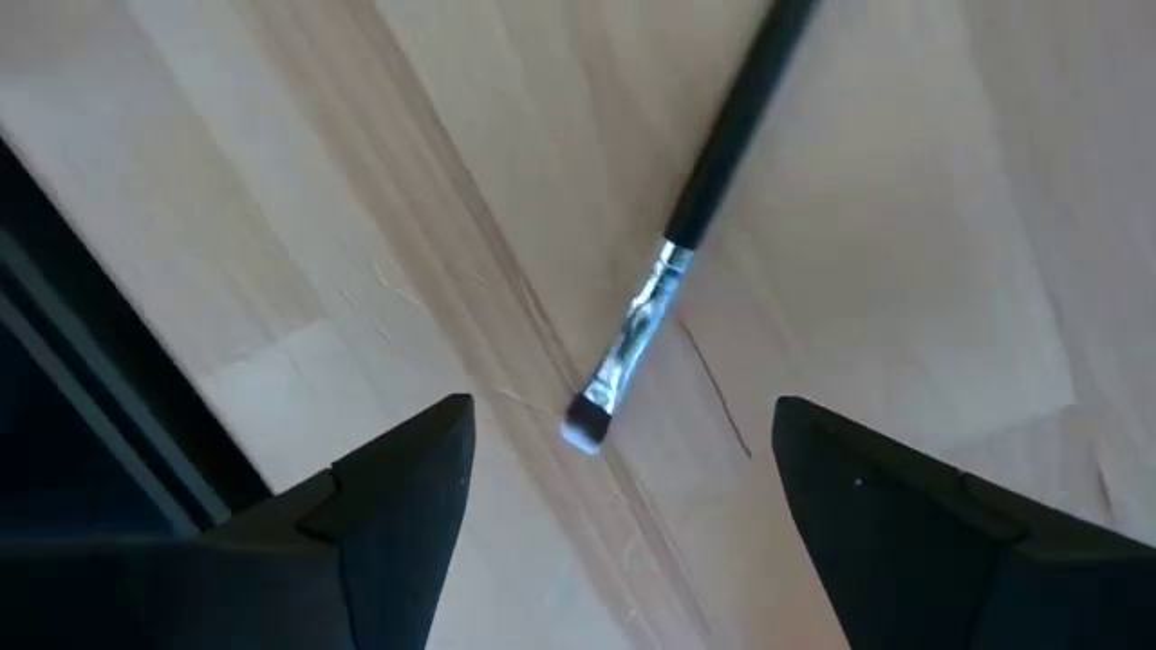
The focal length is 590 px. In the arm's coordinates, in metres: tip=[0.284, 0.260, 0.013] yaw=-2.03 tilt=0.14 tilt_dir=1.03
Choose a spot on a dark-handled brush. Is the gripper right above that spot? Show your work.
Dark-handled brush: pixel (596, 403)
Spot straight below the gripper: (637, 373)
Gap right in the image ≈ -0.009 m
Gap up in the image ≈ -0.008 m
Image right, in the arm's axes = (cos(yaw), sin(yaw)) = (cos(-2.03), sin(-2.03)) = (-0.443, -0.896)
Image up, in the arm's axes = (-sin(yaw), cos(yaw)) = (0.896, -0.443)
Move = gap right · image right + gap up · image up = -0.009 · (-0.443, -0.896) + (-0.008) · (0.896, -0.443) = (-0.003, 0.012) m
Goal = tip + move = (0.284, 0.260) + (-0.003, 0.012) = (0.281, 0.272) m
Length of the move = √((-0.003)² + 0.012²) = 0.012 m
Lined up (within 0.02 m)? 0.012 < 0.02, so yes
